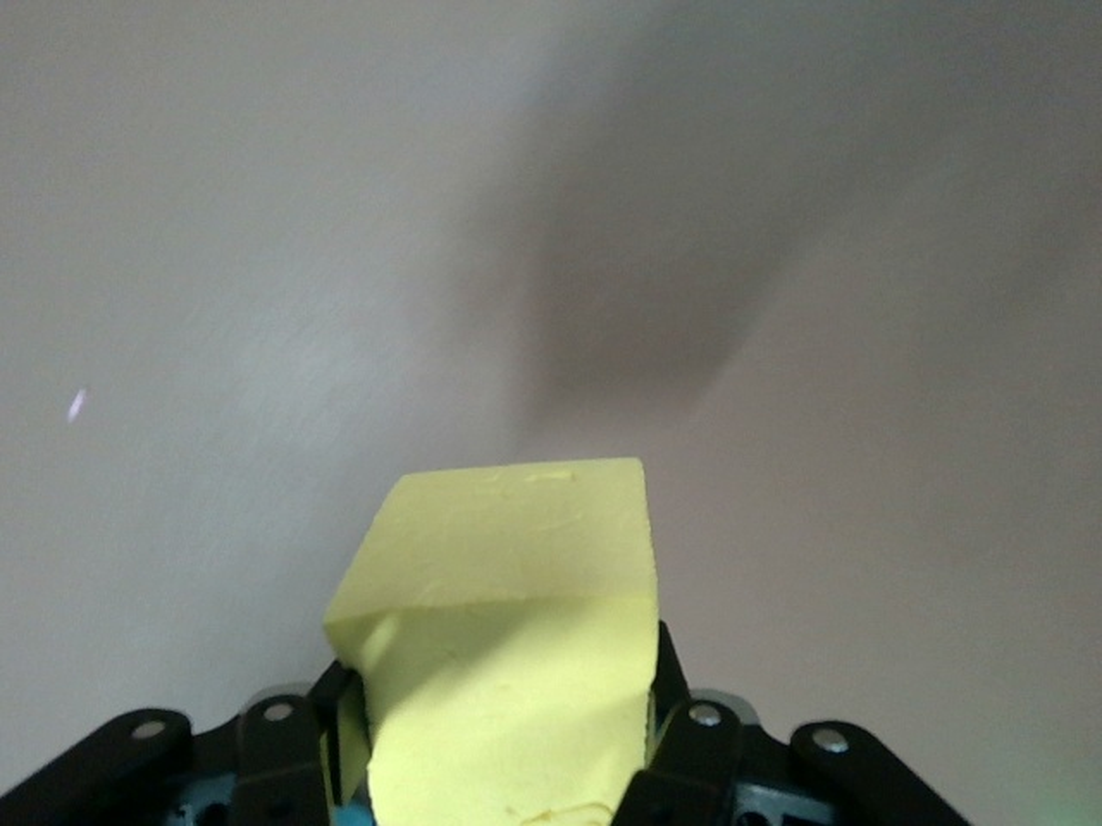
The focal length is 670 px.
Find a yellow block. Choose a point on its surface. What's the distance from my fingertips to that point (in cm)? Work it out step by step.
Where the fingertips would meet: pixel (514, 672), depth ≈ 16.4 cm
Yellow block: pixel (491, 611), depth ≈ 12.2 cm
Ahead = object depth − fingertip depth = 12.2 − 16.4 = -4.2 cm
Right of the fingertips ≈ -0.2 cm
Down from the fingertips ≈ -2.7 cm
Distance = √(ahead² + right² + down²) = √((-4.2)² + (-0.2)² + (-2.7)²) = 5.0 cm
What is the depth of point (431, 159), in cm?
23.3
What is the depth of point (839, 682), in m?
0.338
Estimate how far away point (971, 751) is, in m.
0.364
